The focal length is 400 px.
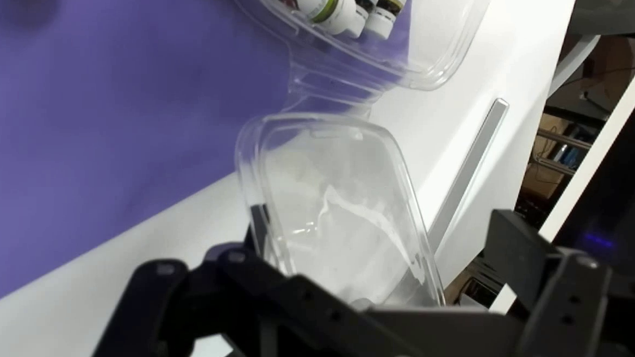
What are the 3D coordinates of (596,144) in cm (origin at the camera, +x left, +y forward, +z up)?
(-32.8, 47.7, 4.0)

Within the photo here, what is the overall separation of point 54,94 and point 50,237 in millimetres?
67

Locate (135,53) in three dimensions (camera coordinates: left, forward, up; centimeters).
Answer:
(7.8, 17.0, 5.4)

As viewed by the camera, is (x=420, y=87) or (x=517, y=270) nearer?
(x=517, y=270)

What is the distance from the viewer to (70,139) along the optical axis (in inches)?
6.56

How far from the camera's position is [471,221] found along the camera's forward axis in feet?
1.99

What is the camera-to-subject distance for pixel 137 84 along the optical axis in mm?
176

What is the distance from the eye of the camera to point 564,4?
0.51 meters

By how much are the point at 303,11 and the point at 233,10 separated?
34 millimetres

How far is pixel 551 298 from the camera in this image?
0.09 m

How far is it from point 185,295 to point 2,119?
10.8 cm

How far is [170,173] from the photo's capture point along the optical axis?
207mm

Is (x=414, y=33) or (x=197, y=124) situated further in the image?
(x=414, y=33)

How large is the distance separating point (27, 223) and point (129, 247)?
0.05m

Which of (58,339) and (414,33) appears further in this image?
(414,33)

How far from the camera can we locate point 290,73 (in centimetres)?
23.4

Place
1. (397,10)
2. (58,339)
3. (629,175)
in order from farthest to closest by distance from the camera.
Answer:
(629,175), (397,10), (58,339)

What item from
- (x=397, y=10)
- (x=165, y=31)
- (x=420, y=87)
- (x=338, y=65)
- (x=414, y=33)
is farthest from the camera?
(x=420, y=87)

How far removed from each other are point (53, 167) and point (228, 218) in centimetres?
10.5

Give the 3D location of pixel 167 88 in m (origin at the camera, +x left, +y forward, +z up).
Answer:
(0.071, 0.187, 0.043)

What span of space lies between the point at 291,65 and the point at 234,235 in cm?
11.5

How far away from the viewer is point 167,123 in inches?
7.65

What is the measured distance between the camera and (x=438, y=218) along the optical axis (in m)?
0.50
